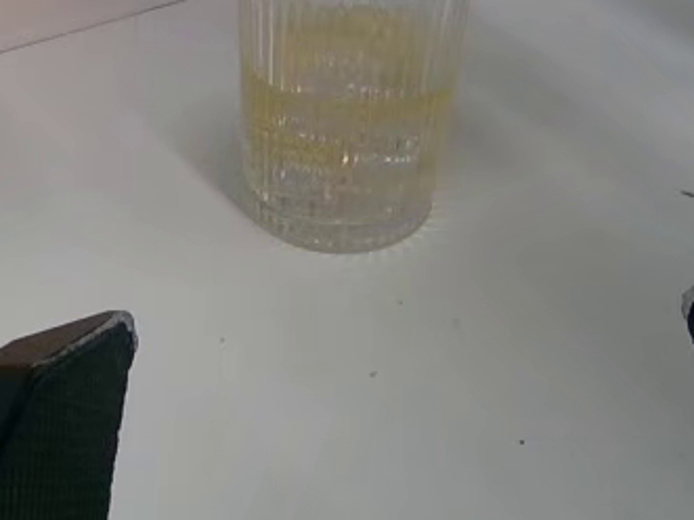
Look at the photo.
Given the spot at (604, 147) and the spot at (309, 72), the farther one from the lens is the spot at (604, 147).
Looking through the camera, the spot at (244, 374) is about 23.8 cm away.
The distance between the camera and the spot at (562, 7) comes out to 41.3 cm.
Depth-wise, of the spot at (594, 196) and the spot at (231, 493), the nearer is the spot at (231, 493).
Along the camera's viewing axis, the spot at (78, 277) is 26.2 cm out.
